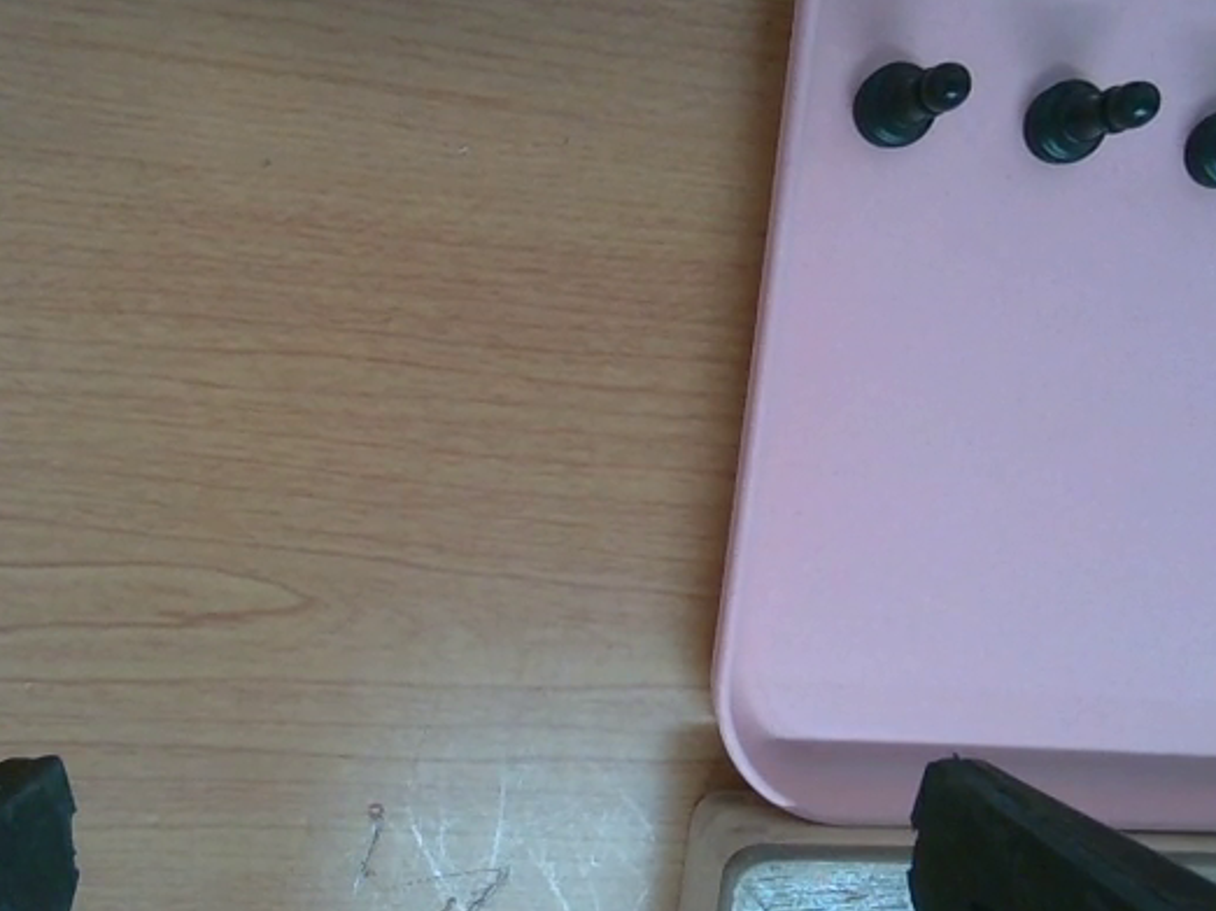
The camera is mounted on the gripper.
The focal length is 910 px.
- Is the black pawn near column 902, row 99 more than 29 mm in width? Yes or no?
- no
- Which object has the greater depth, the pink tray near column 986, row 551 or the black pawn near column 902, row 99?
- The pink tray, by depth.
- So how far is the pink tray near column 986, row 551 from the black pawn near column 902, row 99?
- That's roughly 9.8 cm.
